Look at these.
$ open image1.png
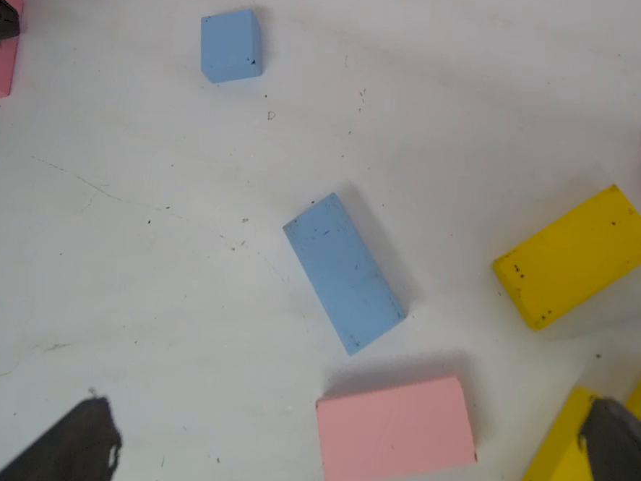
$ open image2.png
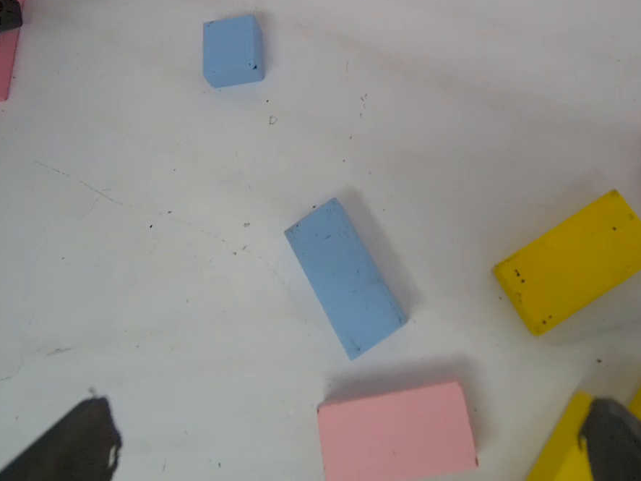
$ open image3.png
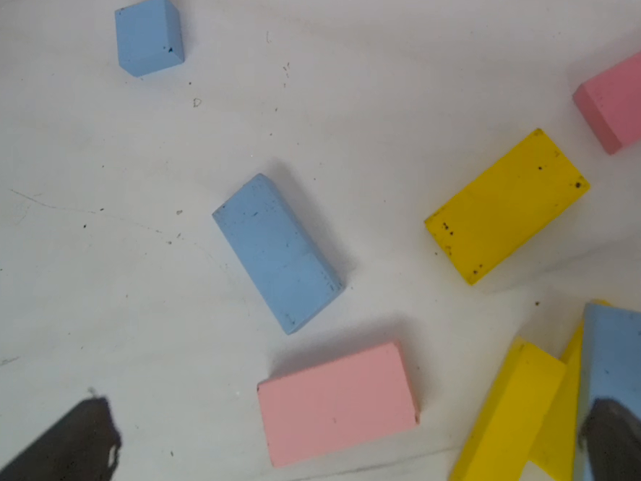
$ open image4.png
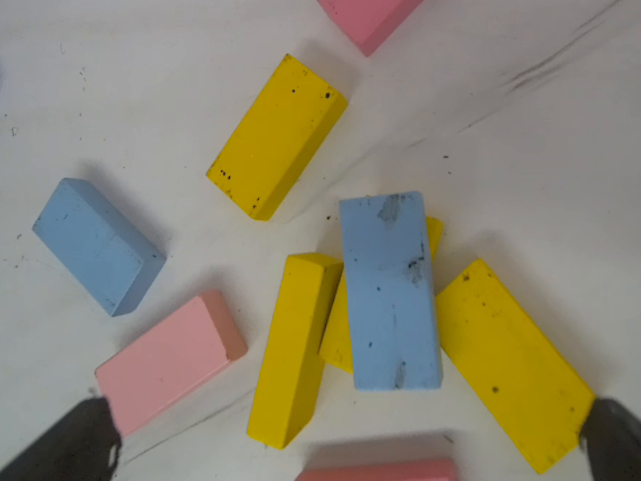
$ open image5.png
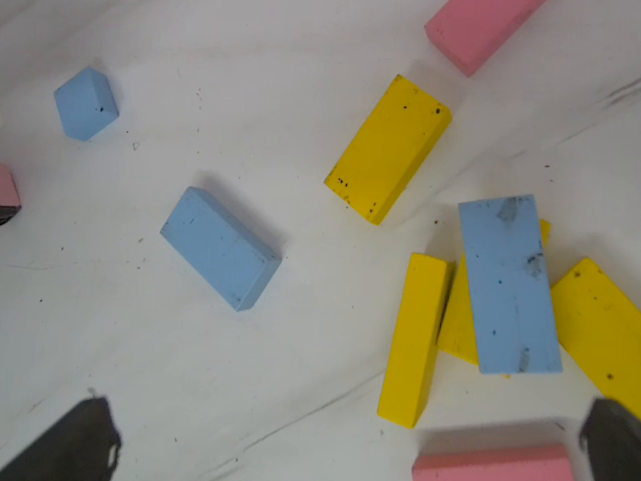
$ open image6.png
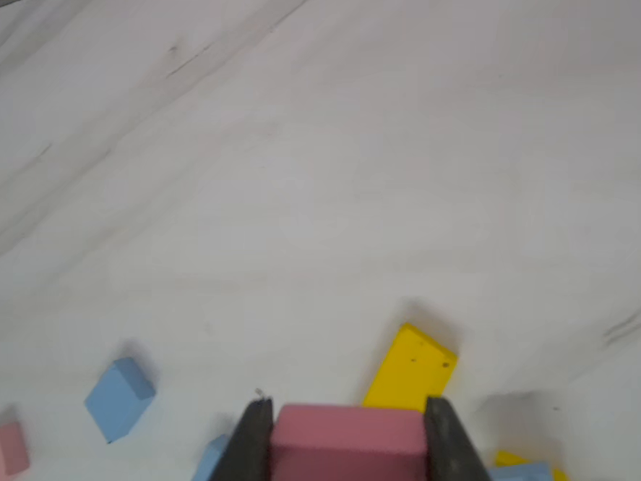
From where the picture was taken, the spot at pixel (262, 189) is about 29.6cm away.
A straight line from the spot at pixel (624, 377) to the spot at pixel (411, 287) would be 10.2cm long.
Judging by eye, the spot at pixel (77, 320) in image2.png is 25.6cm from the camera.
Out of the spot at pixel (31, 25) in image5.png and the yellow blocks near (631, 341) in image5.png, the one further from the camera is the spot at pixel (31, 25) in image5.png.
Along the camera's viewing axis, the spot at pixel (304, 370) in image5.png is 24.5cm out.
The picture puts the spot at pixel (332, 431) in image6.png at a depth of 8.7cm.
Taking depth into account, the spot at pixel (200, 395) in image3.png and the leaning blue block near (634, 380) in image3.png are 17.2cm apart.
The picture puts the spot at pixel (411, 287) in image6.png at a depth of 26.1cm.
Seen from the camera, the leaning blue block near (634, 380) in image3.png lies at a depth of 16.6cm.
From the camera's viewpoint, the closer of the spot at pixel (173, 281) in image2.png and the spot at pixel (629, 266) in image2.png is the spot at pixel (629, 266) in image2.png.
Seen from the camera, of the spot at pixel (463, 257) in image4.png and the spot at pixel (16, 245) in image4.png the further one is the spot at pixel (16, 245) in image4.png.
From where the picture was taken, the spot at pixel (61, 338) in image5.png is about 30.0cm away.
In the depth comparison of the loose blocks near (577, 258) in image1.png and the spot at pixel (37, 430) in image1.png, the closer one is the loose blocks near (577, 258) in image1.png.
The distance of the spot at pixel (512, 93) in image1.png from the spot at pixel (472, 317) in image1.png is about 10.3cm.
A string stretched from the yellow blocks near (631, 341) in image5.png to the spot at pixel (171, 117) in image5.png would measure 24.8cm.
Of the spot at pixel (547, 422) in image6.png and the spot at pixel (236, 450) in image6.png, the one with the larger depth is the spot at pixel (547, 422) in image6.png.
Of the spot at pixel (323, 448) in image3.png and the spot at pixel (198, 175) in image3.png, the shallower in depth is the spot at pixel (323, 448) in image3.png.
